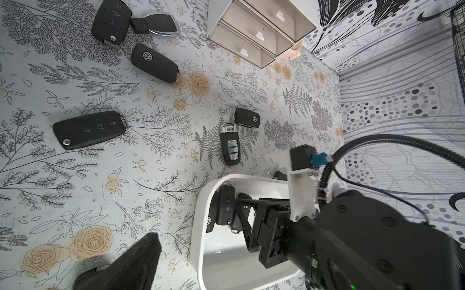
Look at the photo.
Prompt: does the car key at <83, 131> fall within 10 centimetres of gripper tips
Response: No.

